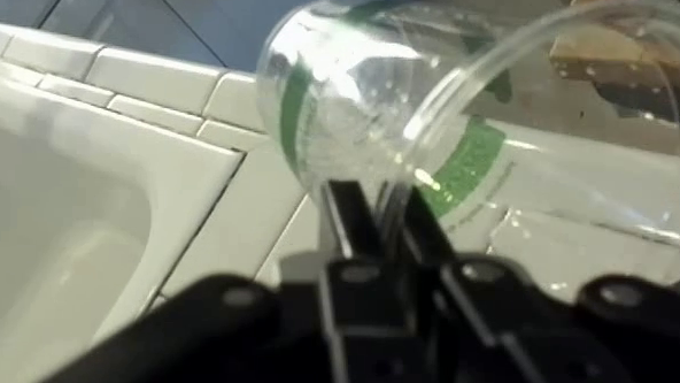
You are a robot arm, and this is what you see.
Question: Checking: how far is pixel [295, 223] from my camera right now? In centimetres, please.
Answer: It's about 45.1 cm away.

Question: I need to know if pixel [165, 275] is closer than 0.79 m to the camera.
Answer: yes

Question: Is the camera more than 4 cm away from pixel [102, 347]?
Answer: yes

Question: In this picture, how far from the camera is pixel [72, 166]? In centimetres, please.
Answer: The camera is 62.4 cm from pixel [72, 166].

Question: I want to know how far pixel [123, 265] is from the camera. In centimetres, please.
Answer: 80.4 cm or so.

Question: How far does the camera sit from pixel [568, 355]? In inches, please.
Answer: It's about 4.2 in away.

